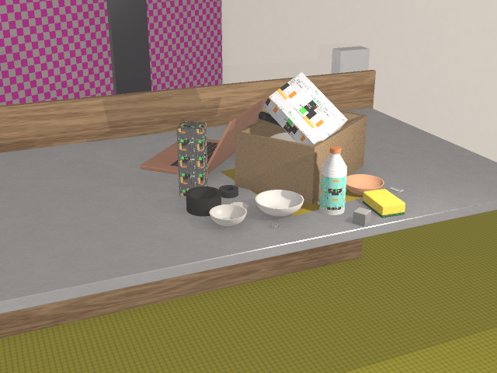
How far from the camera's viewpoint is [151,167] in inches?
80.73

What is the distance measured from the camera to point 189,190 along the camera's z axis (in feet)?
5.820

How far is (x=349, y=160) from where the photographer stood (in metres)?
1.990

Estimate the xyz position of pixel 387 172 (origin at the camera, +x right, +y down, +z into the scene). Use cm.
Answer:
(44.5, -4.6, 204.7)

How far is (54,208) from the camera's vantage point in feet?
5.830

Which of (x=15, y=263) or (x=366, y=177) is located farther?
(x=366, y=177)

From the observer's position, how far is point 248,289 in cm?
279.0

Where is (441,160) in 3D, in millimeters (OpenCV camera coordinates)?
(651, -88, 2150)

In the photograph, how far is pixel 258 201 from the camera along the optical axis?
176.0cm

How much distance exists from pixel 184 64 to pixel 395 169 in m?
3.077

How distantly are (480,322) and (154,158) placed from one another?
1.468 meters

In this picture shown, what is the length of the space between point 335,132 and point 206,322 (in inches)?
42.09

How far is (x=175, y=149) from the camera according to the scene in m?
2.212

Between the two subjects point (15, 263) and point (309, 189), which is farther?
point (309, 189)

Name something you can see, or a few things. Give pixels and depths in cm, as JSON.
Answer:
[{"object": "cube", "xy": [362, 216], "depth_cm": 166.9}, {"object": "bottle", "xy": [333, 183], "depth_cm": 170.5}]

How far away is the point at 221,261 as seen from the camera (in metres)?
1.525

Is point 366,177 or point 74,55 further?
point 74,55

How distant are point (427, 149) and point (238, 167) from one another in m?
0.753
